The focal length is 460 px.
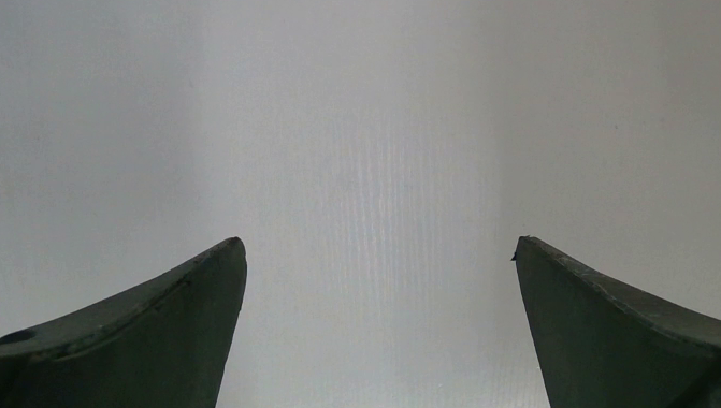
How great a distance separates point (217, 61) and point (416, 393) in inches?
8.20

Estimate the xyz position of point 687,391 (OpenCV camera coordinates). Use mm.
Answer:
(47, 27, 64)

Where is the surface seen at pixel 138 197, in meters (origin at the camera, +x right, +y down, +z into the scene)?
(-0.097, -0.003, 0.206)

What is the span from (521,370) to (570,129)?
0.512 ft

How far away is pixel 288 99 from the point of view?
219 mm

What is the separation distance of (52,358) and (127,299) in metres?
0.032

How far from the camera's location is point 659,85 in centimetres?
29.2

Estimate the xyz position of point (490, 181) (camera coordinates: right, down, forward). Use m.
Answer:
(0.075, -0.013, 0.262)

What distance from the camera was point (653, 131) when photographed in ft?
0.974

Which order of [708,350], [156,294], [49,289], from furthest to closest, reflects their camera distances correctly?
[49,289] > [156,294] > [708,350]

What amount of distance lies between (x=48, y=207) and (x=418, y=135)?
0.559 ft

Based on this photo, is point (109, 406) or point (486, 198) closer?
point (109, 406)

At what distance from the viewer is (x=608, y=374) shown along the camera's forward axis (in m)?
0.088

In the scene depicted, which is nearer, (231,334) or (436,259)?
(231,334)

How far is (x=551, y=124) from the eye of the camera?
0.883 feet

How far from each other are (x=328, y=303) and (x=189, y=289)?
0.139 m

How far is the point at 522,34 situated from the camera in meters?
0.253

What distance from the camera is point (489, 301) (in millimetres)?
275

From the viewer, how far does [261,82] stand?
21.4 cm

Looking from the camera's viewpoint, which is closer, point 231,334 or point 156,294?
point 156,294

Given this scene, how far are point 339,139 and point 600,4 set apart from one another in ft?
0.600

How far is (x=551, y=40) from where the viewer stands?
0.853 ft

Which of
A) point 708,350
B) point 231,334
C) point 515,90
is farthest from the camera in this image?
point 515,90
